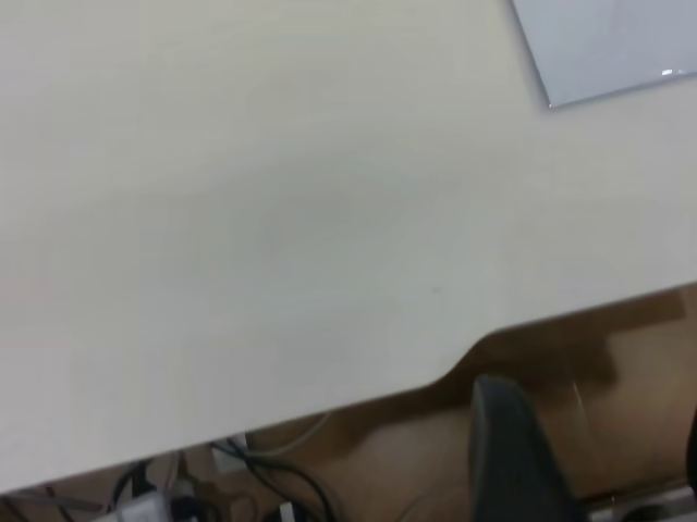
(1) The point at <351, 440> farther than the bag @ <609, 42> by?
1) 0.620 m 2) 0.423 m
Solution: 1
(2) Tell me the distance from the camera to the point at <616, 28>.
1) 0.514 m 2) 1.069 m 3) 2.222 m
Solution: 1
(3) How much farther from the viewer is the point at <244, 46> than the point at <2, 415>?
1) 0.068 m 2) 0.136 m
Solution: 1
(4) What's the distance to the point at <65, 272> from the camera position?
1) 0.468 m 2) 0.936 m 3) 0.234 m
Solution: 1
